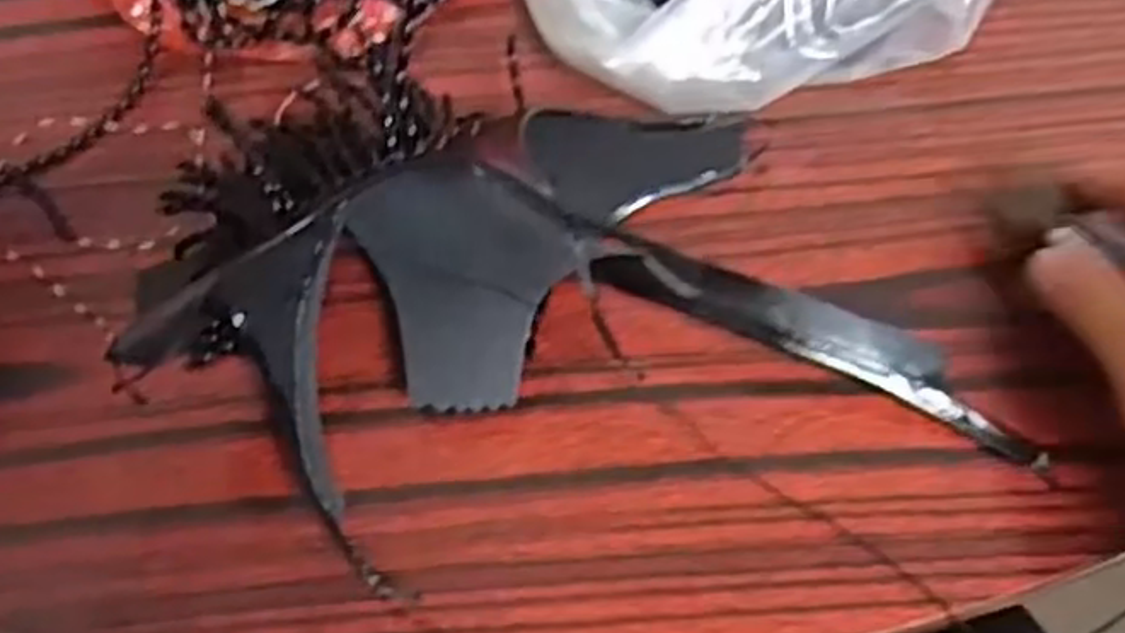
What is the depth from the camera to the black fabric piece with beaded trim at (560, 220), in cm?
34.8
